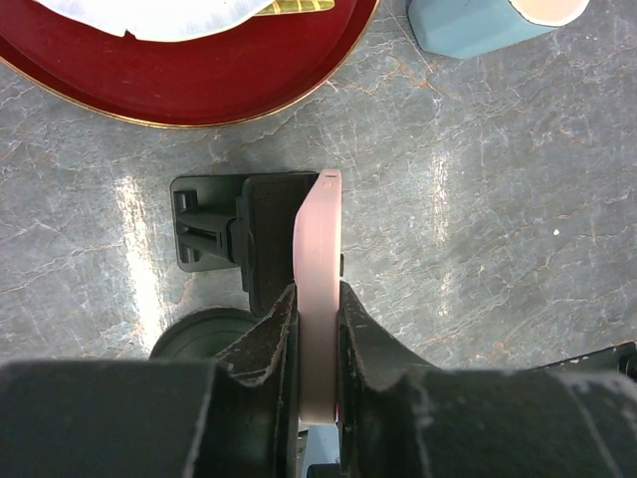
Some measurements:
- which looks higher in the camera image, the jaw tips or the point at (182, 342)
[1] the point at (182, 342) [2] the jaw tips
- 2
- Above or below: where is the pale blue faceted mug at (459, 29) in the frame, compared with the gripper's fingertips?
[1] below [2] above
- 2
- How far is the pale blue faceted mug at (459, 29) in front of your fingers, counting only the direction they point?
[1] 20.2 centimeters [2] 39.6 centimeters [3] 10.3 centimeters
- 1
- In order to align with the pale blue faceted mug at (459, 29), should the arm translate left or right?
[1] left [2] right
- 2
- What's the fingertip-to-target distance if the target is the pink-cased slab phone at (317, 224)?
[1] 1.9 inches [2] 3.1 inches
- 1
